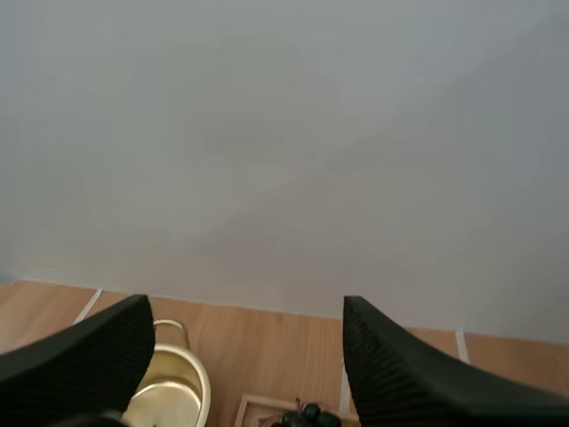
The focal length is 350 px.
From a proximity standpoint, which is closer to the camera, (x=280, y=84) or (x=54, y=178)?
(x=280, y=84)

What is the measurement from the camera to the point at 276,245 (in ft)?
1.559

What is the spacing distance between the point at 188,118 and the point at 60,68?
0.467 ft

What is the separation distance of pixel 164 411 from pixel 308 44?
0.471m

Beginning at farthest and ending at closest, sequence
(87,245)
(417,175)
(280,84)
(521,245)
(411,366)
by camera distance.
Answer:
(87,245), (521,245), (417,175), (280,84), (411,366)

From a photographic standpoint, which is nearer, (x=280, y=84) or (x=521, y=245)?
(x=280, y=84)

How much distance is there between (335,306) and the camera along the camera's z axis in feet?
1.762

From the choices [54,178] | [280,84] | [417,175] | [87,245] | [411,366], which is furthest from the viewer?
[87,245]

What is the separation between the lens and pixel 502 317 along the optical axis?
484 mm

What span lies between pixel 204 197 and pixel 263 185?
0.276 feet

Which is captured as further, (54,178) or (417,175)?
(54,178)

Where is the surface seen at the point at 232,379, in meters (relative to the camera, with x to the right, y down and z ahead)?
(-0.077, 0.231, 0.487)

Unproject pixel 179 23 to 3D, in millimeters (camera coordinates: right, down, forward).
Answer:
(-97, -175, 308)

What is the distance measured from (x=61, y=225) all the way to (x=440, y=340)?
60.6 centimetres

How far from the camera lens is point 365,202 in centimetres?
40.2

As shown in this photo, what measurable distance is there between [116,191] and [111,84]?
156 mm

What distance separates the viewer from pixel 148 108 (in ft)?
1.218

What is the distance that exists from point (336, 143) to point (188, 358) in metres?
0.321

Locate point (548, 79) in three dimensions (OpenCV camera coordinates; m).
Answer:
(0.221, -0.116, 0.288)

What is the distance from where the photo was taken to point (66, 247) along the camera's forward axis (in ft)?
1.874

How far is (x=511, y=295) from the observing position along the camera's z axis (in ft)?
1.499

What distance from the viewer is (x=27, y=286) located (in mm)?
651

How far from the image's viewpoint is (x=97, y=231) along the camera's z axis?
0.528 m
